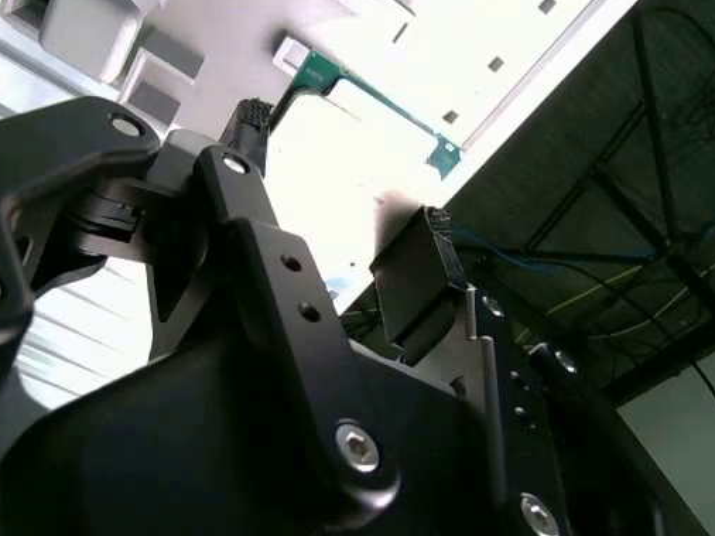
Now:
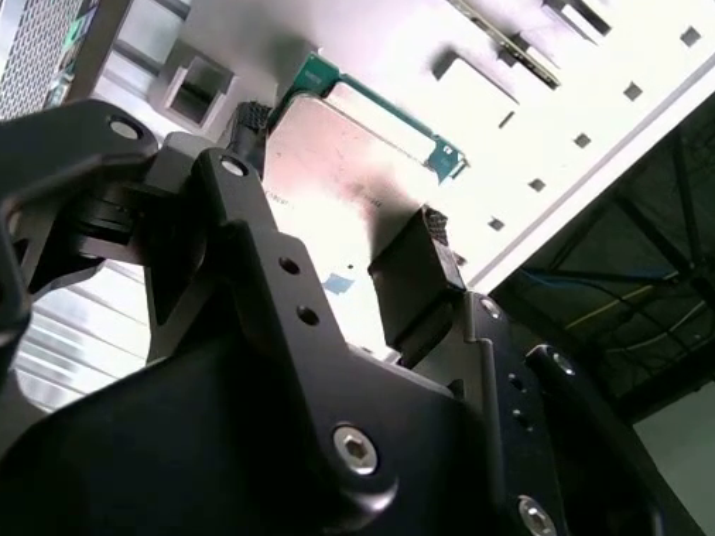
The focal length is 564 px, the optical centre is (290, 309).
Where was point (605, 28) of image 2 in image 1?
out of view
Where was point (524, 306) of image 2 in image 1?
[504, 290]
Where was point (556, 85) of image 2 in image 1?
out of view
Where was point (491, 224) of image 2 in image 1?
hidden
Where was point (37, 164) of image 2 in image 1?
on the gripper
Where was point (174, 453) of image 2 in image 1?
on the gripper
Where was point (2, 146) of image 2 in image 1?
on the gripper
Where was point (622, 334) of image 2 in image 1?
[605, 320]
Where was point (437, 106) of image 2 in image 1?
[323, 18]
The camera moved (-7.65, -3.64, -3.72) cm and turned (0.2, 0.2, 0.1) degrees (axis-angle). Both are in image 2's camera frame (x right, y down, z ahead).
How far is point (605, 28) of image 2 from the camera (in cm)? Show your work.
In image 1: out of view, so can't triangulate
Depth: about 30.8 cm
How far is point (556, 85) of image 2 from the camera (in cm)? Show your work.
In image 1: out of view, so can't triangulate
Depth: about 32.6 cm
